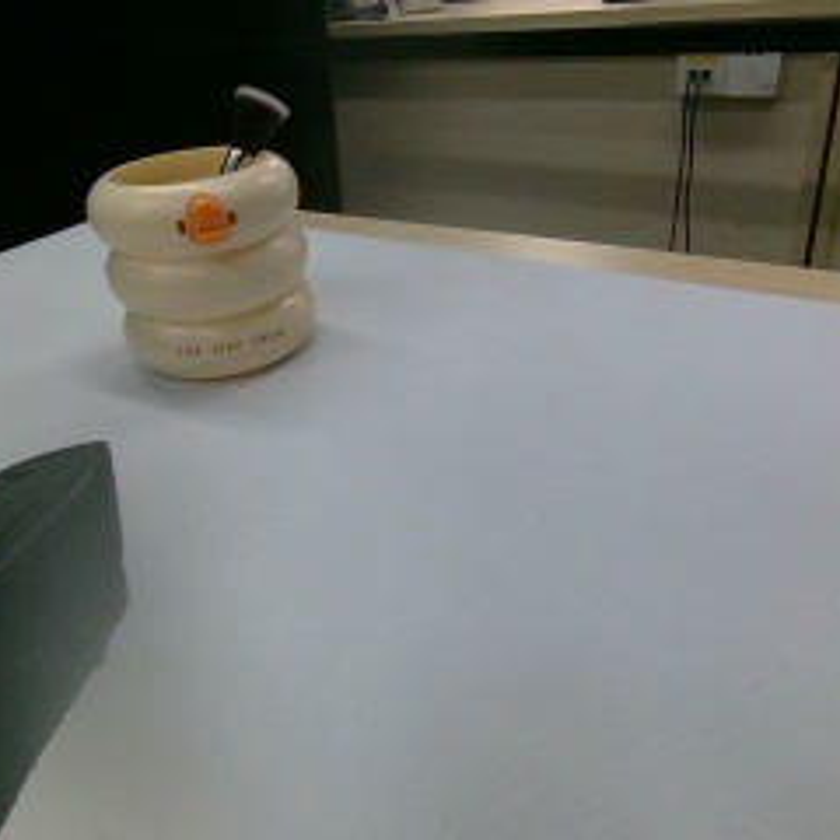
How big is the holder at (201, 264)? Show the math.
Actual size ≈ 9.9 cm
Edges: (105, 279), (305, 247)
Size in pixels = √((305 − 105)² + (279 − 247)²) = 203 px
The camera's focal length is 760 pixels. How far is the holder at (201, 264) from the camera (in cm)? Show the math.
Distance = focal length × actual size / size in pixels = 760 × 9.9 / 203 = 37.1 cm
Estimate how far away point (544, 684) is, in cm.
21.0
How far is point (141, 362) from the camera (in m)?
0.39
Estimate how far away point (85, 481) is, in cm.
8.3
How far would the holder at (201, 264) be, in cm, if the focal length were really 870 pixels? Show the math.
Distance = focal length × actual size / size in pixels = 870 × 9.9 / 203 = 42.4 cm
